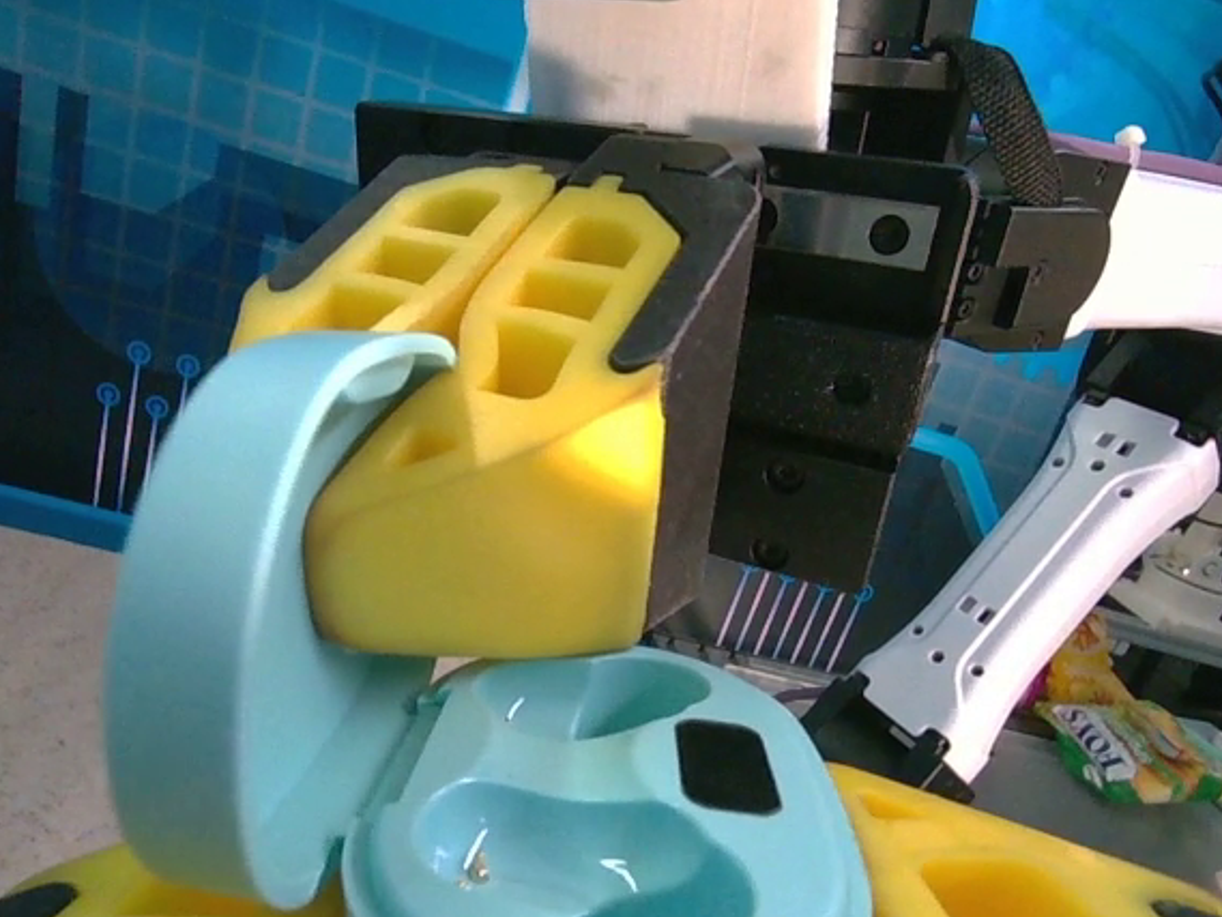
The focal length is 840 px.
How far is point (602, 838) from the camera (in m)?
0.063
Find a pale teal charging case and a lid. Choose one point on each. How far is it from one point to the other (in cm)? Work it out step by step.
Pale teal charging case: at (608, 836), depth ≈ 6.3 cm
Lid: at (233, 610), depth ≈ 5.1 cm
Offset in the image plane ≈ 3.0 cm
Depth offset = 6.3 - 5.1 = 1.2 cm
Straight-line distance = √(offset in the image plane² + depth offset²) = √(3.0² + 1.2²) = 3.2 cm
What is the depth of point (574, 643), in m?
0.085
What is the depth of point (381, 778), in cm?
6.9
